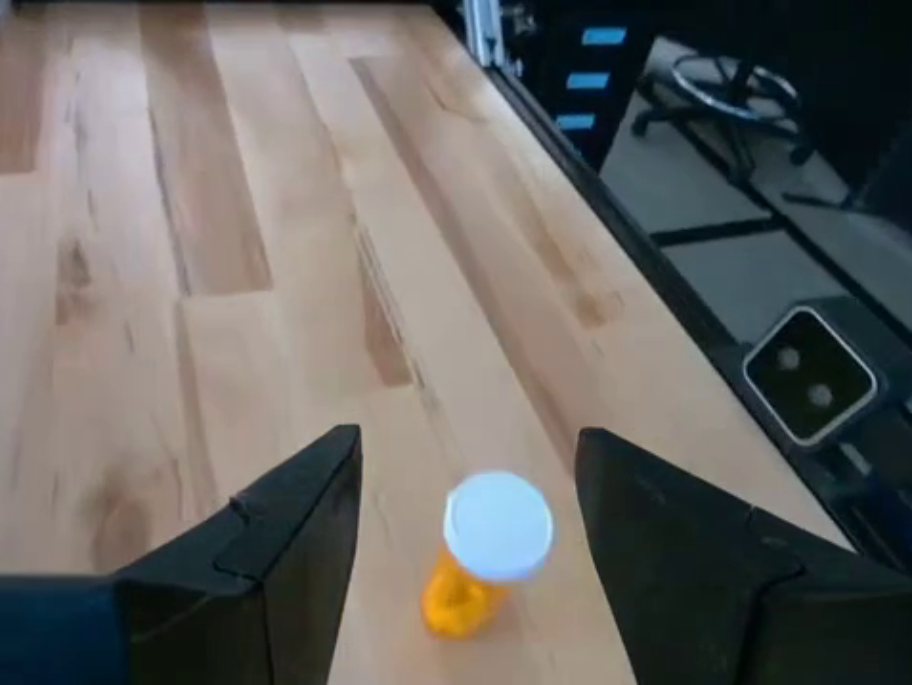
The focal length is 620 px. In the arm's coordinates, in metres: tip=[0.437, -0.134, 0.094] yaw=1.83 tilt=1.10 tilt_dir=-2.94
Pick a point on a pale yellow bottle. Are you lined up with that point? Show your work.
Pale yellow bottle: at (499, 517)
Going straight down, the gripper lands at: (413, 653)
Offset right in the image ≈ 0.014 m
Offset up in the image ≈ 0.013 m
Image right, in the arm's axes = (cos(yaw), sin(yaw)) = (cos(1.83), sin(1.83)) = (-0.256, 0.967)
Image up, in the arm's axes = (-sin(yaw), cos(yaw)) = (-0.967, -0.256)
Move = offset right · image right + offset up · image up = 0.014 · (-0.256, 0.967) + 0.013 · (-0.967, -0.256) = (-0.016, 0.010) m
New position = tip + move = (0.437, -0.134) + (-0.016, 0.010) = (0.421, -0.124) m
Distance to move = √((-0.016)² + 0.010²) = 0.019 m
Lined up (within 0.02 m)? 0.019 < 0.02, so yes
